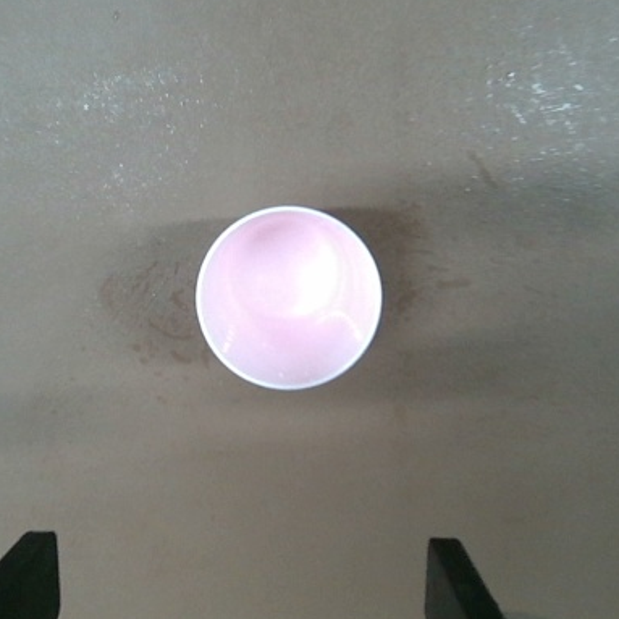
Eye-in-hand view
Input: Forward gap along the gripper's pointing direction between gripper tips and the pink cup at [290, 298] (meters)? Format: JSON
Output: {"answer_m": 0.176}
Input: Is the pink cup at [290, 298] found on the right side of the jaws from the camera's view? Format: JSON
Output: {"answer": true}
